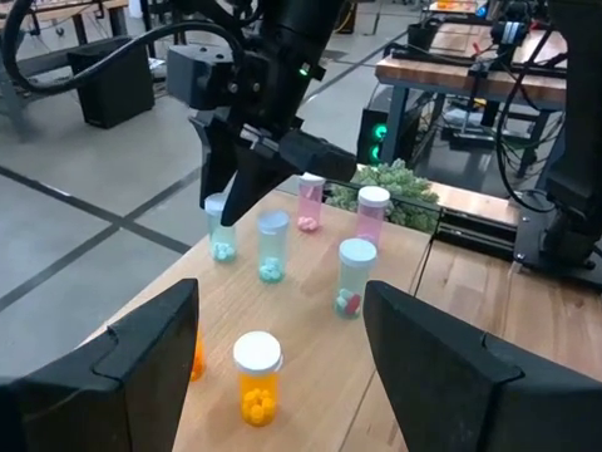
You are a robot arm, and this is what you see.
### Would it be accurate to say the pink bottle at pixel (x=309, y=206) is farther from the camera than the white cap at pixel (x=256, y=349)?
yes

### If a sensor reports each object's distance from the lens in meters, which reading would be lower, the pink bottle at pixel (x=309, y=206) or the white cap at pixel (x=256, y=349)?
the white cap

